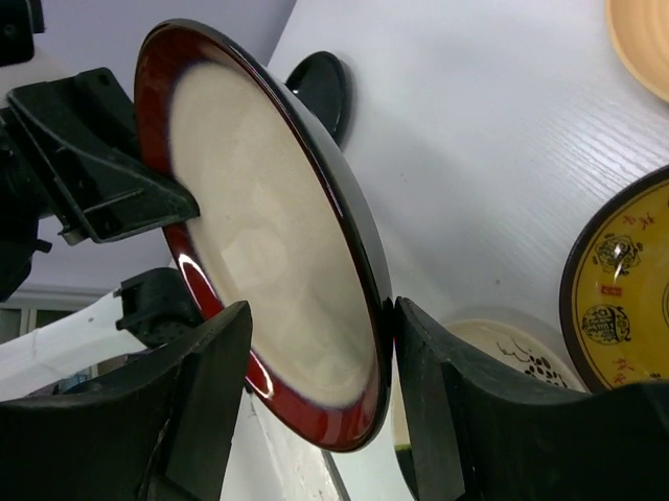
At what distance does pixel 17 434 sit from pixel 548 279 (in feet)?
0.900

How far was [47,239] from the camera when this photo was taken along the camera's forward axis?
2.256ft

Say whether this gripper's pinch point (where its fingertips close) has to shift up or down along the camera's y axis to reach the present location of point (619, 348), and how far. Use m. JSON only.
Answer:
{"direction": "down", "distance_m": 0.032}

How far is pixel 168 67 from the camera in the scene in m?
0.185

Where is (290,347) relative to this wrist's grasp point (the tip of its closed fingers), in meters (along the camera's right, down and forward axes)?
(-0.020, 0.031, 0.073)

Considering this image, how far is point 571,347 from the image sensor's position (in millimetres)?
232

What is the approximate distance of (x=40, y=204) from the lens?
0.296m

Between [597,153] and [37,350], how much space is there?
0.546m

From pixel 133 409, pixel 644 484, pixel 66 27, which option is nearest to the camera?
pixel 644 484

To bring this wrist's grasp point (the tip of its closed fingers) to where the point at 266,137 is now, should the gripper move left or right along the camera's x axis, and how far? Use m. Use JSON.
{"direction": "left", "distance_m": 0.023}

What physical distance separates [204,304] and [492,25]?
11.77 inches

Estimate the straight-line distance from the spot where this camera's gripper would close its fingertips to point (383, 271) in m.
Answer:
0.028

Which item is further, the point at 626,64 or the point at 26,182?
the point at 26,182

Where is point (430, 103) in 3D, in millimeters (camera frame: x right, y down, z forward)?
(81, -130, 356)

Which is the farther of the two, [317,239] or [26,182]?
[26,182]

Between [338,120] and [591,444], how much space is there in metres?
0.426

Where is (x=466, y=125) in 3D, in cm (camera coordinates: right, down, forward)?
(10.2, -10.1, 32.4)

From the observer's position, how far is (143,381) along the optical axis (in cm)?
7.6

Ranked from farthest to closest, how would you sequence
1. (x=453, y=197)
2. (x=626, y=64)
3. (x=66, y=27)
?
(x=66, y=27), (x=453, y=197), (x=626, y=64)

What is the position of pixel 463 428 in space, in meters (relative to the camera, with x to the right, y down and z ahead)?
(0.022, 0.030, 0.070)

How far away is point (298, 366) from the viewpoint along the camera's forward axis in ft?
0.724

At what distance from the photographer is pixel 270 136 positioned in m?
0.164

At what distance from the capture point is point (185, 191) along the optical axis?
239 mm

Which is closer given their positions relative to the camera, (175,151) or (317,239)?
(317,239)

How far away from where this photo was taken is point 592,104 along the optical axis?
25.3 cm

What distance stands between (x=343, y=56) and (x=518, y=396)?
1.551ft

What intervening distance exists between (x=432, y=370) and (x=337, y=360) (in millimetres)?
103
